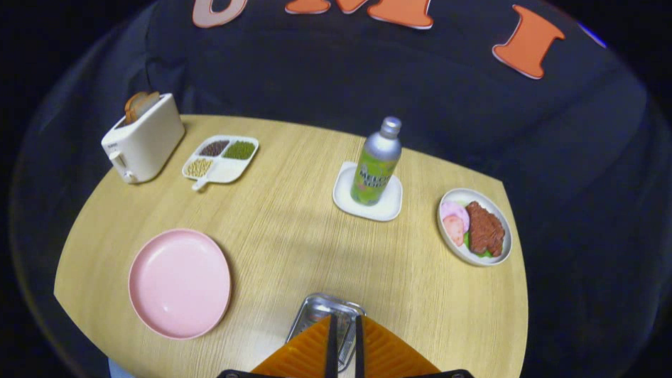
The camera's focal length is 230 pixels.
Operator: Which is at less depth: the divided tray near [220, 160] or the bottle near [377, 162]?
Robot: The bottle
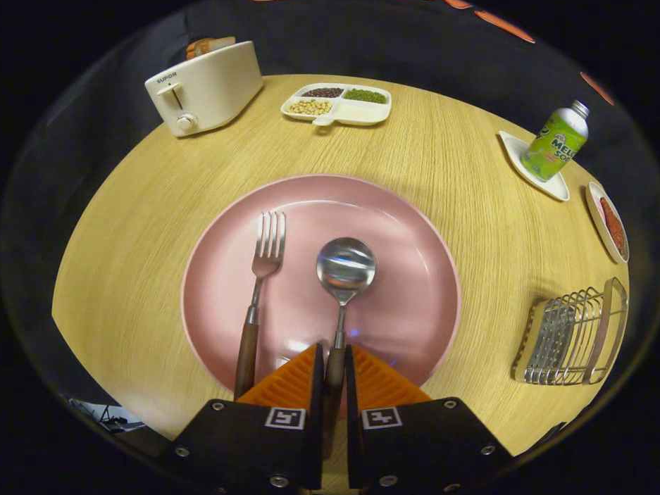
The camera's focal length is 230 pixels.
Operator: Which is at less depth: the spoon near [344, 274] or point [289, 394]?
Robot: Point [289, 394]
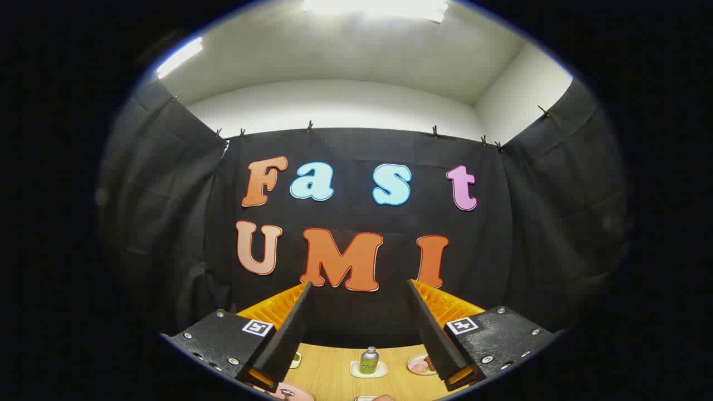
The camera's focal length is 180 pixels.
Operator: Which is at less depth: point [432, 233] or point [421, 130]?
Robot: Point [432, 233]
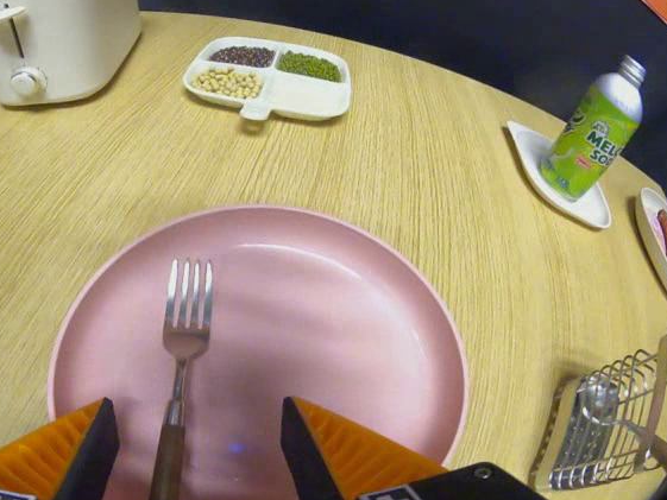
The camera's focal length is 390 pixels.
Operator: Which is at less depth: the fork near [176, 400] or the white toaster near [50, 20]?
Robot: The fork
